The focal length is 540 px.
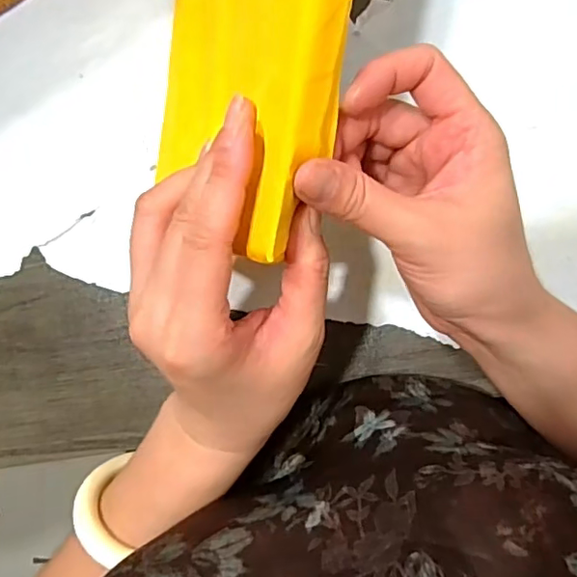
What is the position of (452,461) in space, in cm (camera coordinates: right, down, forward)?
(7.3, 7.6, 23.6)

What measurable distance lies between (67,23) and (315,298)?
9.49 inches

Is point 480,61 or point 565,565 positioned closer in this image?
point 565,565

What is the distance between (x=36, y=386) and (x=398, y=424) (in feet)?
0.760

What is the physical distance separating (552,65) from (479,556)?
10.45 inches

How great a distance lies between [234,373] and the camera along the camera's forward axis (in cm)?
21.8

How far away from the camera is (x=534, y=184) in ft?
1.019

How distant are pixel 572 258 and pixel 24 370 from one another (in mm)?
345

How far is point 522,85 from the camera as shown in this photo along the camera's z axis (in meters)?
0.304

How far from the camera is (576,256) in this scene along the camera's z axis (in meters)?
0.308

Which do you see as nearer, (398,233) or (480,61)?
(398,233)

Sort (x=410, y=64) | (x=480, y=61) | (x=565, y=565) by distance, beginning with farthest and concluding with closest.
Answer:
(x=480, y=61) → (x=410, y=64) → (x=565, y=565)

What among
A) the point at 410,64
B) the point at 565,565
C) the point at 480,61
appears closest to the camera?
the point at 565,565

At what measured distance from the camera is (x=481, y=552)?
0.633 feet

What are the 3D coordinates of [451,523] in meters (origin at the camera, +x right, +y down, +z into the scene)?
(0.063, 0.090, 0.205)

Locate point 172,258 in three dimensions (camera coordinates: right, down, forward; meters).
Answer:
(-0.043, -0.012, 0.212)

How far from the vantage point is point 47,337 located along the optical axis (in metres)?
0.360

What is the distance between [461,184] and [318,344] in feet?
0.303

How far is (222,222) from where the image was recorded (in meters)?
0.199

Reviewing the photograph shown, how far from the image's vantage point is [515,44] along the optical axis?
0.301 meters

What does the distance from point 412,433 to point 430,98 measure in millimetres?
157

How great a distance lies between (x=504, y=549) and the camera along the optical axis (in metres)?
0.191
